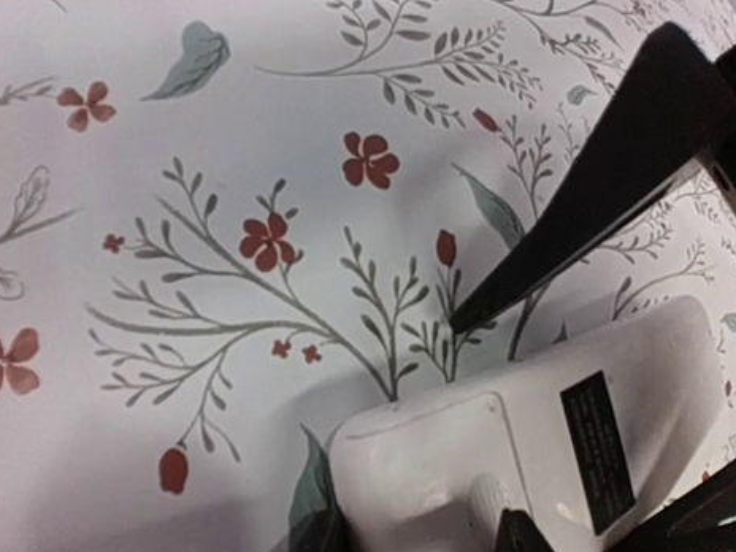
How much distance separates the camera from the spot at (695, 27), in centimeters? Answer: It's about 31.8cm away.
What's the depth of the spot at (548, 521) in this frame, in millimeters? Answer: Somewhere near 104mm.
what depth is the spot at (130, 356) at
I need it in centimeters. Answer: The depth is 9.3cm.
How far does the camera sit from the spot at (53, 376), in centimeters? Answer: 8.5cm.
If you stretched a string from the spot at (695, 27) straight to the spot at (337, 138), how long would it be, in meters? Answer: That's roughly 0.345m.
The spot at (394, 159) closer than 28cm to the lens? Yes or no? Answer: yes
